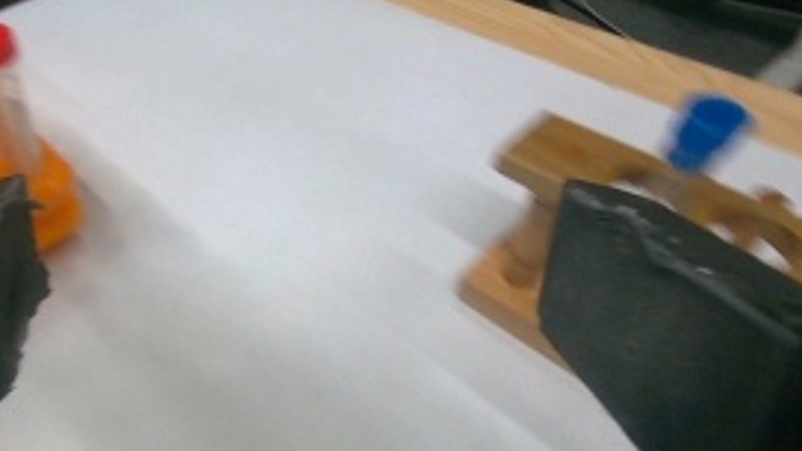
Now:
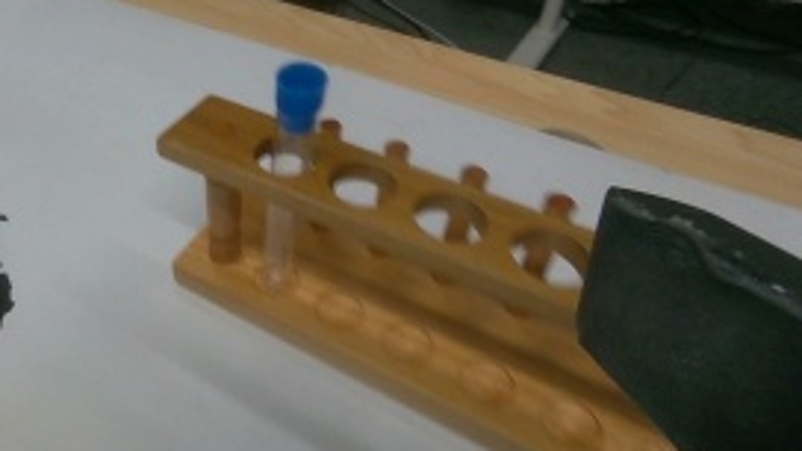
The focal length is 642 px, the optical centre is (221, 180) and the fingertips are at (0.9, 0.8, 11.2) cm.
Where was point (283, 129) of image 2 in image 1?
[670, 164]
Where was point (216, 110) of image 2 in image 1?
[561, 131]
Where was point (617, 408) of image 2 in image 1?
out of view
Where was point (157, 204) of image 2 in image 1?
[429, 212]
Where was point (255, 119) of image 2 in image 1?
[604, 145]
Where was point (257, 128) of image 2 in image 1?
[609, 155]
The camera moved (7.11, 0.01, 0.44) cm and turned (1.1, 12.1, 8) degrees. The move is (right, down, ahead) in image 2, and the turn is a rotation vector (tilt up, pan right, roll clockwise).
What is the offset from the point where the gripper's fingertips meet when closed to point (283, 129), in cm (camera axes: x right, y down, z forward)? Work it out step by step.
Match in image 1: (670, 164)
Lens distortion: small
Without the rotation = (670, 164) rotated by (-1.1, -12.1, -8) degrees = (487, 131)
Parallax in x = 487 − 283 = 204 px
Pixels from centre = 487 − 221 = 266 px
Depth = (focal length × move right − pixels from centre × move ahead) ÷ parallax = (642 × 7.11 − 266 × 0.44) ÷ 204 = (4564.62 − 117.04) ÷ 204 = 4447.58 ÷ 204 = 21.8 cm
Right of the camera = (x − centre x) × depth ÷ focal length = (283 − 221) × 21.8 ÷ 642 = 2.1 cm
Down from the camera = (y − centre y) × depth ÷ focal length = (129 − 180) × 21.8 ÷ 642 = -1.7 cm
Offset = (right, down, depth) − fingertips = (2.1, -1.7, 21.8) − (0.9, 0.8, 11.2) = (1.2, -2.5, 10.6) cm
Is that point where the fingertips would close? no
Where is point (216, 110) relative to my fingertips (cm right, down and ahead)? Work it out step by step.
Match in image 1: (561, 131)
Lens distortion: small
Without the rotation = (561, 131) rotated by (-1.1, -12.1, -8) degrees = (395, 113)
Parallax in x = 395 − 216 = 179 px
Pixels from centre = 395 − 221 = 174 px
Depth = (focal length × move right − pixels from centre × move ahead) ÷ parallax = (642 × 7.11 − 174 × 0.44) ÷ 179 = (4564.62 − 76.56) ÷ 179 = 4488.06 ÷ 179 = 25.1 cm
Right of the camera = (x − centre x) × depth ÷ focal length = (216 − 221) × 25.1 ÷ 642 = -0.2 cm
Down from the camera = (y − centre y) × depth ÷ focal length = (110 − 180) × 25.1 ÷ 642 = -2.7 cm
Offset = (right, down, depth) − fingertips = (-0.2, -2.7, 25.1) − (0.9, 0.8, 11.2) = (-1.1, -3.5, 13.9) cm
Is that point where the fingertips would close? no
